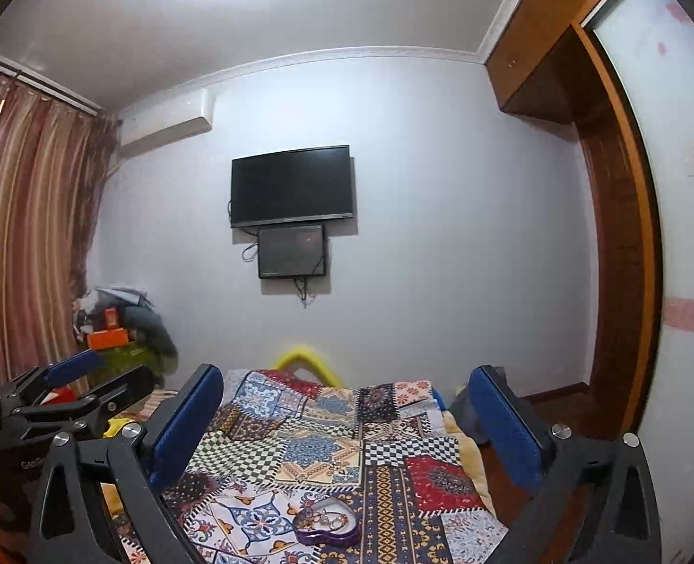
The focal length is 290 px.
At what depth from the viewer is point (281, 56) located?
1.641m

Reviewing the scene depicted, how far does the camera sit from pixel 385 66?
1613 millimetres

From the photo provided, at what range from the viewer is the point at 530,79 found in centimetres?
112.0

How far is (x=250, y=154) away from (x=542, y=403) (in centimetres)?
262.8

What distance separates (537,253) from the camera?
5.248 ft

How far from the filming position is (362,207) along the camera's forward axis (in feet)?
5.419

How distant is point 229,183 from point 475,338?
5.964 ft

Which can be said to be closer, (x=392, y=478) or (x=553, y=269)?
(x=392, y=478)

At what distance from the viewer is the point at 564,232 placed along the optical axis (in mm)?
1580

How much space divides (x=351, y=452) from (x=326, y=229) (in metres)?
1.303

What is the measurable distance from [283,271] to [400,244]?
26.73 inches

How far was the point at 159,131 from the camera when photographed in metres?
1.593

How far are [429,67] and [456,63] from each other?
0.231 m

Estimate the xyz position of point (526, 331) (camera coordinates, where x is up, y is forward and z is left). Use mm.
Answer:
(-315, 1623, -1170)

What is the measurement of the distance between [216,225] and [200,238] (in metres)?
0.142

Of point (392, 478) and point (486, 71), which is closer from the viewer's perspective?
point (392, 478)

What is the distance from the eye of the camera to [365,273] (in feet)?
5.457

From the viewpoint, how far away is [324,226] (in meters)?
1.606

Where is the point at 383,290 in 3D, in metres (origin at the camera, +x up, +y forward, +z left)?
(-0.048, 1.661, -0.209)

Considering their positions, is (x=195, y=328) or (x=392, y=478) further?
(x=195, y=328)

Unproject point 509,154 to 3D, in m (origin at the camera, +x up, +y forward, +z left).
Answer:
(0.847, 1.587, -1.076)
